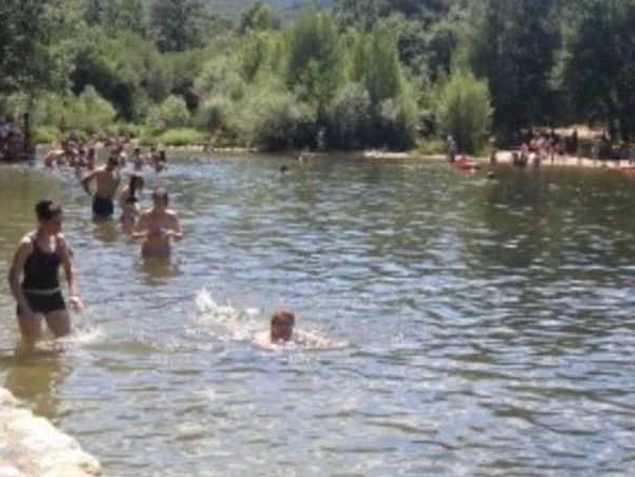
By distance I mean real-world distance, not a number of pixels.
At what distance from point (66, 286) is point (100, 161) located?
3906cm

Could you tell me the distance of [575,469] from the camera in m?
9.10

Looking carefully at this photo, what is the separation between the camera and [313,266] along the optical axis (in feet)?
67.5

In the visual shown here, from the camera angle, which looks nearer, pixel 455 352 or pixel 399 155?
pixel 455 352

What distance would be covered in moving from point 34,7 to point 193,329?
1629 inches

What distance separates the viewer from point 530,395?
11433 millimetres

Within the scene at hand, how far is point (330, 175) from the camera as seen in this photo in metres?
51.0

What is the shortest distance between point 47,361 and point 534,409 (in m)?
5.02

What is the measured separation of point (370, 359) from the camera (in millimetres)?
13005

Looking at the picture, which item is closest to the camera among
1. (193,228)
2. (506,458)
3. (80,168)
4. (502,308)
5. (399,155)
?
(506,458)

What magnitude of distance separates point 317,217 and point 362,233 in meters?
3.84

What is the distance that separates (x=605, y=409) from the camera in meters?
10.9

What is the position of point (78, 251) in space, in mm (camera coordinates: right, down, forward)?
(-4362, 234, 21295)

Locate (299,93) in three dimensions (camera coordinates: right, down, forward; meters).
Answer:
(-1.21, -9.79, 76.93)

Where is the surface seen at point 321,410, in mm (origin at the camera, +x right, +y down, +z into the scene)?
(45, 1589, 10687)

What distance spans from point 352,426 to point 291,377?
1882 millimetres

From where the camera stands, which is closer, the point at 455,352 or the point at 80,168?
the point at 455,352

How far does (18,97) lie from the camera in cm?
5499

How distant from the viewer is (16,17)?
51538 mm

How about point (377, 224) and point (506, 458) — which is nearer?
point (506, 458)

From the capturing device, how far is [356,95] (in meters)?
75.0

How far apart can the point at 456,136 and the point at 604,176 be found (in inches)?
813

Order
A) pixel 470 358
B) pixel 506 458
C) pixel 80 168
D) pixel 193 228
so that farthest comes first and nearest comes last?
pixel 80 168 → pixel 193 228 → pixel 470 358 → pixel 506 458
